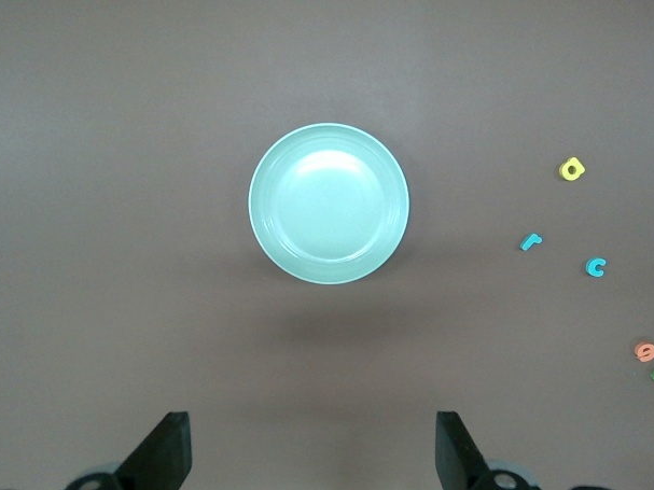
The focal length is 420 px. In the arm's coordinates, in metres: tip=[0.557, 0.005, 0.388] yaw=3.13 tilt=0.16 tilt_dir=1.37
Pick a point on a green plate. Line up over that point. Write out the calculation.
Green plate: at (329, 196)
Going straight down, the gripper lands at: (341, 238)
Gap right in the picture ≈ -0.016 m
Gap up in the picture ≈ 0.053 m
Picture right, in the arm's axes = (cos(yaw), sin(yaw)) = (cos(3.13), sin(3.13)) = (-1.000, 0.012)
Picture up, in the arm's axes = (-sin(yaw), cos(yaw)) = (-0.012, -1.000)
Move = gap right × picture right + gap up × picture up = -0.016 × (-1.000, 0.012) + 0.053 × (-0.012, -1.000) = (0.015, -0.053) m
New position = tip + move = (0.557, 0.005) + (0.015, -0.053) = (0.572, -0.048) m
Distance to move = √(0.015² + (-0.053)²) = 0.055 m
Lined up before moving (within 0.02 m)? 0.055 ≥ 0.02, so no
